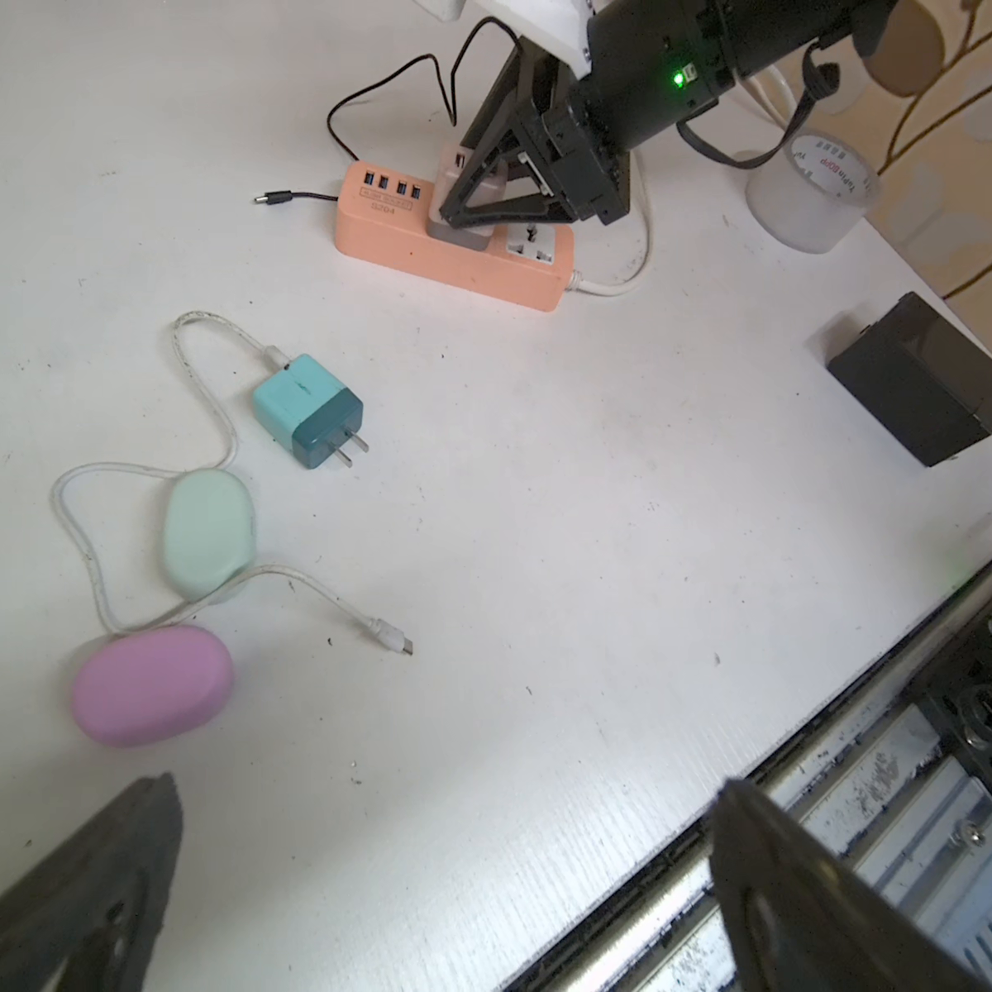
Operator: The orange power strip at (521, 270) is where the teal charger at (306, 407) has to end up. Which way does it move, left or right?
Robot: Right
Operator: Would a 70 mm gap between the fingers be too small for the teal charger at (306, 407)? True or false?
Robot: False
